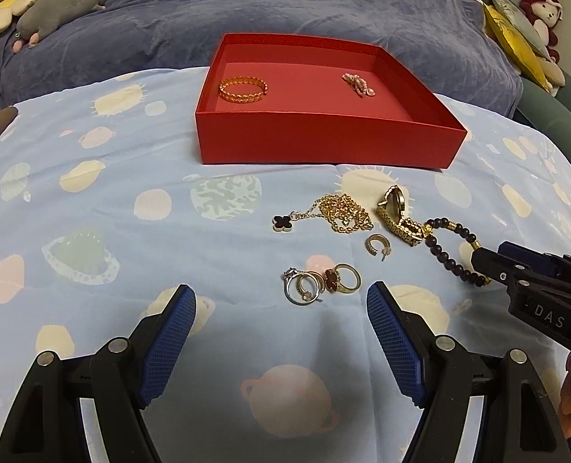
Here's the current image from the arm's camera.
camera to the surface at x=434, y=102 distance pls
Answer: 24.9cm, roughly.
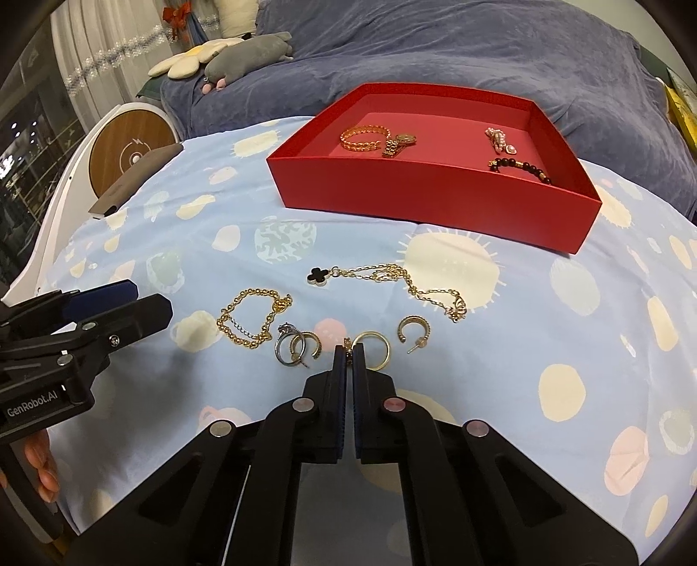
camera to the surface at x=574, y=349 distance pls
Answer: 11.3cm, roughly.
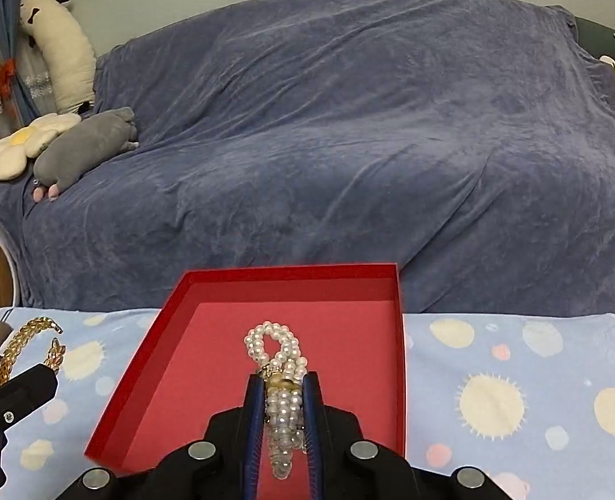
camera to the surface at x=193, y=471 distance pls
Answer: 5.9cm, roughly.
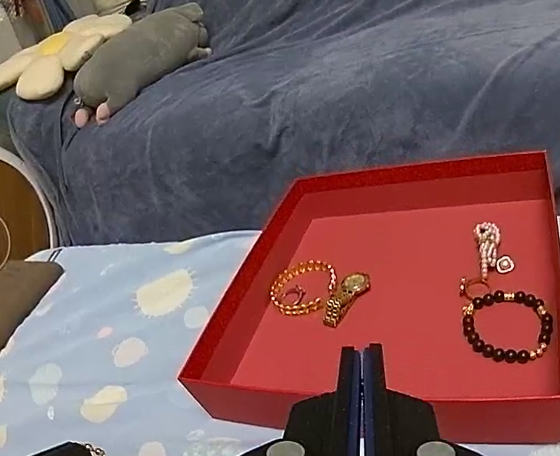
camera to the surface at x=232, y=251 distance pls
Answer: 48.6cm, roughly.
